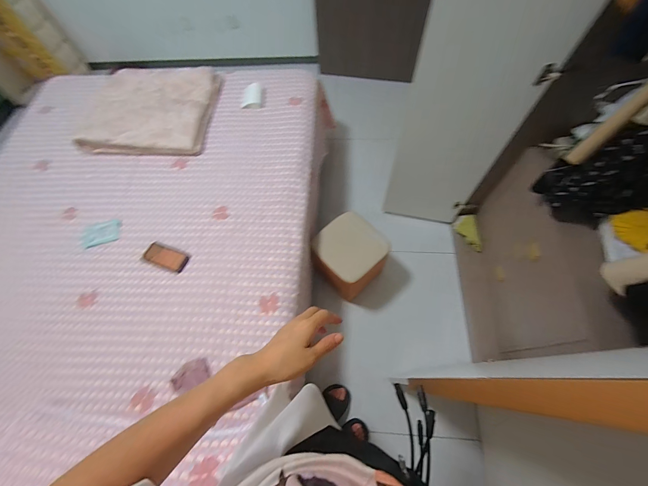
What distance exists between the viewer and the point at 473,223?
135.6 cm

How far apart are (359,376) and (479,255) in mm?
814

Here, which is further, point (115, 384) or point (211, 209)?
point (211, 209)

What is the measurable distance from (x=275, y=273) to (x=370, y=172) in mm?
1322

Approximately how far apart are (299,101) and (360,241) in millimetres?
708

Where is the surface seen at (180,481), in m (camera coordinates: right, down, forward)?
(-0.330, 0.547, 0.637)

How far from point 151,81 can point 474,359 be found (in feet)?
6.30

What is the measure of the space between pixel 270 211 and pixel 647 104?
101.5 cm

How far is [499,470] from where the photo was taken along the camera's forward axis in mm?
1001

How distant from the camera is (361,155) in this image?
6.579ft

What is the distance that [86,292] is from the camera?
98.8 centimetres

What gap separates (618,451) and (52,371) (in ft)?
5.35

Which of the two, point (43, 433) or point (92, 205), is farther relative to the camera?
point (92, 205)

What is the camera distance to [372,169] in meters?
2.02

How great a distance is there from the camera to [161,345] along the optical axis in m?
0.88

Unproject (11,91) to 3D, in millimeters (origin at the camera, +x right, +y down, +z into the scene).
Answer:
(-1989, -967, 1768)

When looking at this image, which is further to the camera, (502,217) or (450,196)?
(450,196)

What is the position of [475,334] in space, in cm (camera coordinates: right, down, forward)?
(68.4, 41.4, 125.4)

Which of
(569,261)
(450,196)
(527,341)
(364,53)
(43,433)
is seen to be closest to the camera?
(43,433)

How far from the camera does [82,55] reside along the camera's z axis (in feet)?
6.60

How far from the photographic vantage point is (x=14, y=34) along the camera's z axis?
5.426 ft

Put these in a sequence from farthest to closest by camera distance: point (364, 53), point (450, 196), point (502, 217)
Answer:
point (364, 53), point (450, 196), point (502, 217)

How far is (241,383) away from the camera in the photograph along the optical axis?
1.015ft
